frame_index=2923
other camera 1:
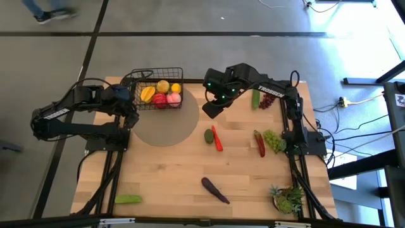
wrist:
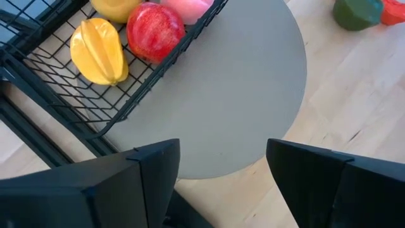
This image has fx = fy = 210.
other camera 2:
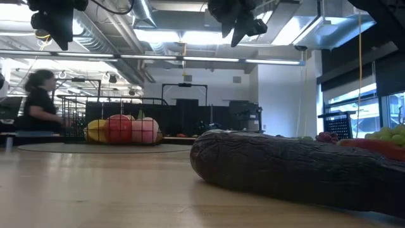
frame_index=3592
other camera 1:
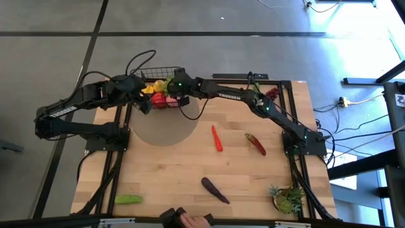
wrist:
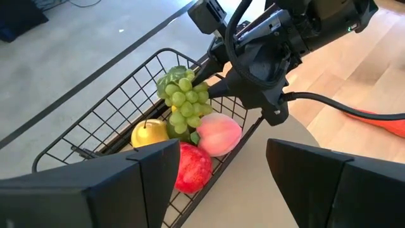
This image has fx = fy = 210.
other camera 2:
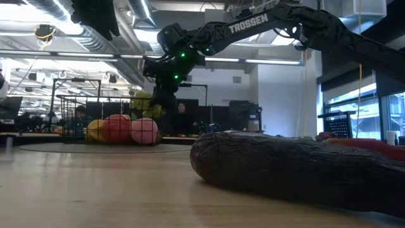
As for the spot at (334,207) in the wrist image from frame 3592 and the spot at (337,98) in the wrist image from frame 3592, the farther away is the spot at (337,98) in the wrist image from frame 3592.
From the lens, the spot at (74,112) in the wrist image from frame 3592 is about 60.8 in away.
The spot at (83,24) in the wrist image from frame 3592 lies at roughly 81.8 in from the camera.
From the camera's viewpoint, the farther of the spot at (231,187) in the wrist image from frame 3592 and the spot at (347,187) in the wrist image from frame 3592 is the spot at (231,187) in the wrist image from frame 3592.
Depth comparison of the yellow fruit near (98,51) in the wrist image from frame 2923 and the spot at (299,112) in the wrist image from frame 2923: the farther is the spot at (299,112) in the wrist image from frame 2923.
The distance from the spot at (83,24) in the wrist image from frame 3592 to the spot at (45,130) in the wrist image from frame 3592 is 47.1 in.
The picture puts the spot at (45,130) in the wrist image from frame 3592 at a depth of 58.6 in.
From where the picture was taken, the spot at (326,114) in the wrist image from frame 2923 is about 13.6 in away.
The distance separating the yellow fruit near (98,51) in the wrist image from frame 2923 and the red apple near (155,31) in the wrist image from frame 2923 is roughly 3.4 in.
